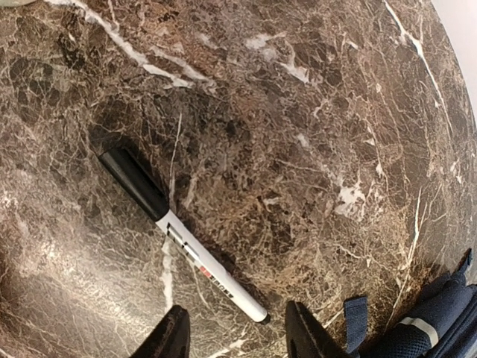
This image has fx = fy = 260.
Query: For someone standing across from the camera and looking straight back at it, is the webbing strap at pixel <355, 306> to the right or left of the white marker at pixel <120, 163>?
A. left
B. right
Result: A. left
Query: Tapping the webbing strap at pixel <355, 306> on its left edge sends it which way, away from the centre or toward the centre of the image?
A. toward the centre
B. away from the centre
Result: B. away from the centre
